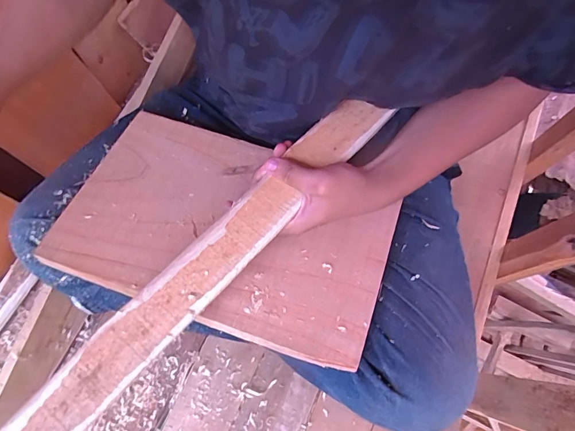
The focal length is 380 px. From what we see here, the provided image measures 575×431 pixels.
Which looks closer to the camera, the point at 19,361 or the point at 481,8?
the point at 481,8

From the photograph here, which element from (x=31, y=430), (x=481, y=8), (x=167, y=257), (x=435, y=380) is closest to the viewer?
(x=481, y=8)

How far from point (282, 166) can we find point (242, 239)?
7.3 centimetres

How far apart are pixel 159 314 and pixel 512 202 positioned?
1.926 feet

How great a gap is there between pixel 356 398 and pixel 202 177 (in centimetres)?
27.4

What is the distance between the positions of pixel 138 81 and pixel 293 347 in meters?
0.619

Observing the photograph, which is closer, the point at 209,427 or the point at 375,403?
the point at 375,403

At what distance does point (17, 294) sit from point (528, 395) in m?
0.682

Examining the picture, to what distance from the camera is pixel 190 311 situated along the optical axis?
0.308 m

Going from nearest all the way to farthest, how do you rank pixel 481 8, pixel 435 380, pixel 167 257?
1. pixel 481 8
2. pixel 435 380
3. pixel 167 257

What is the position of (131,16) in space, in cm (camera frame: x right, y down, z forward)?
(-26.2, -33.4, 64.4)

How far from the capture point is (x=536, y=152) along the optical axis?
0.644 m

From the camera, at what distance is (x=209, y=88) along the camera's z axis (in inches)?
18.65

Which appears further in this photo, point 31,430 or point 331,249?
point 331,249

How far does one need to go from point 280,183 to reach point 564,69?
0.249 m

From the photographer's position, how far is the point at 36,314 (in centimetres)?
49.8

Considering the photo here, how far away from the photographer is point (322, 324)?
34.0 cm

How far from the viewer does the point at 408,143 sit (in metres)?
0.371

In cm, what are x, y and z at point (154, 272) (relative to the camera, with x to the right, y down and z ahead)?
(-12.5, 5.4, 36.1)

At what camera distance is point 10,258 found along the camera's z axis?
2.013ft

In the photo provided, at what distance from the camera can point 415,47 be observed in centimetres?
25.9

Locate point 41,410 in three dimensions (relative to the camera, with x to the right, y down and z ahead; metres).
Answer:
(-0.179, 0.142, 0.280)

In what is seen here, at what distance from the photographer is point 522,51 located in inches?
10.48
